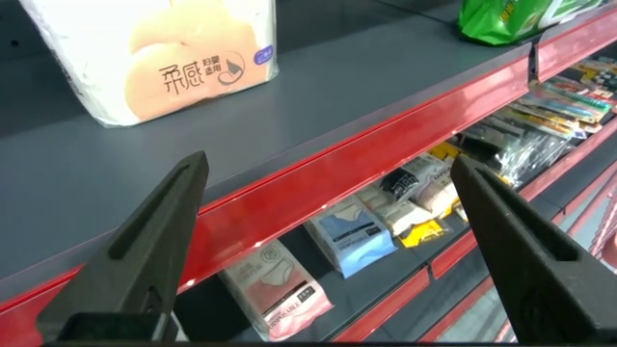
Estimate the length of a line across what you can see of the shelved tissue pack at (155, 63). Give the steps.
Real size ≈ 15.4 cm
Edge pixels: (61, 63), (275, 63)
Size in pixels = 275 − 61 = 214 px
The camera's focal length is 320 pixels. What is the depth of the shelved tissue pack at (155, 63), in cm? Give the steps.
Depth = focal length × real size ÷ size in pixels = 320 × 15.4 ÷ 214 = 23.0 cm
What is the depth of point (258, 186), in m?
0.201
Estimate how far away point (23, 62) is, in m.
0.333
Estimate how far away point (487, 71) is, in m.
0.301
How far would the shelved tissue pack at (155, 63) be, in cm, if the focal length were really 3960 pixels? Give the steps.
Depth = focal length × real size ÷ size in pixels = 3960 × 15.4 ÷ 214 = 285.0 cm
